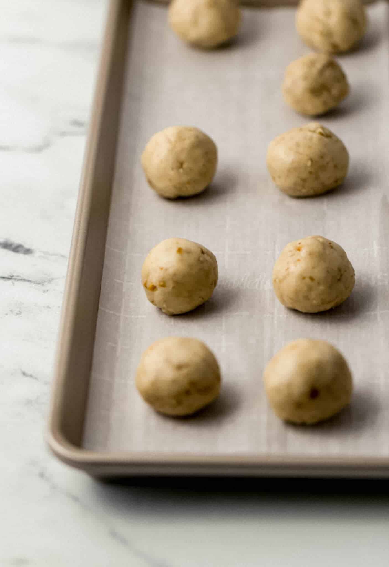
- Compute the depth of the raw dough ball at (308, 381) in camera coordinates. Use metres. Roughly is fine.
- ~0.51 metres
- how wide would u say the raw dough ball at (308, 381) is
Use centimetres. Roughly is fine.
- ~4 centimetres
